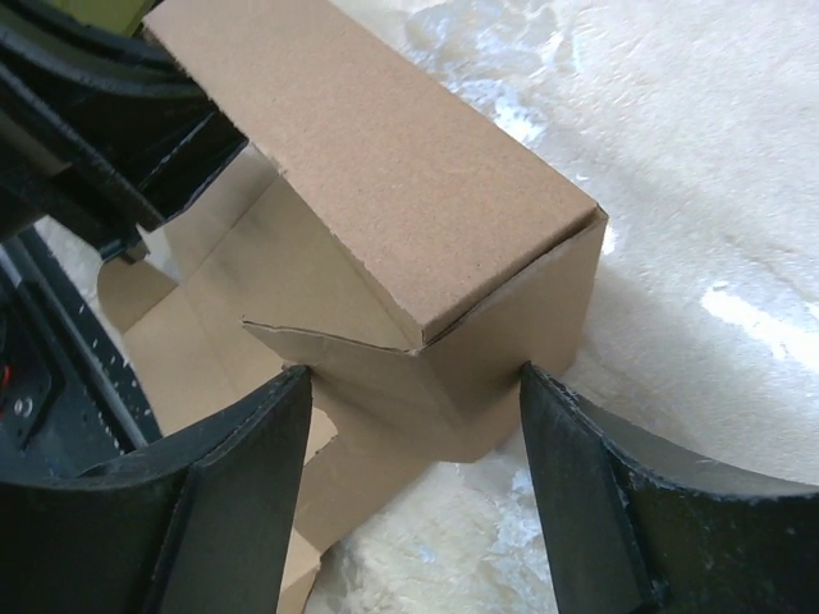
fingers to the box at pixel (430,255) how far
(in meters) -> ~0.05m.
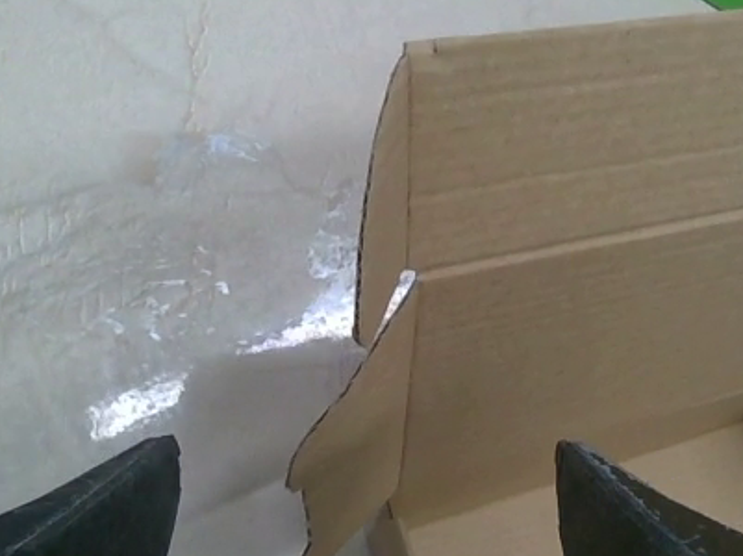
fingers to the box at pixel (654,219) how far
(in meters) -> ~0.09m.
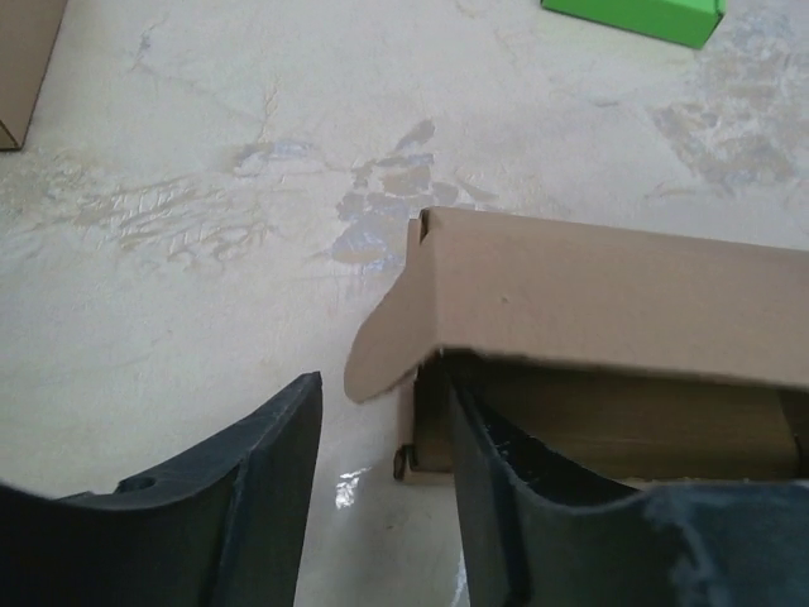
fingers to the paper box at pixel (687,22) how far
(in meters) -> ~0.37m.
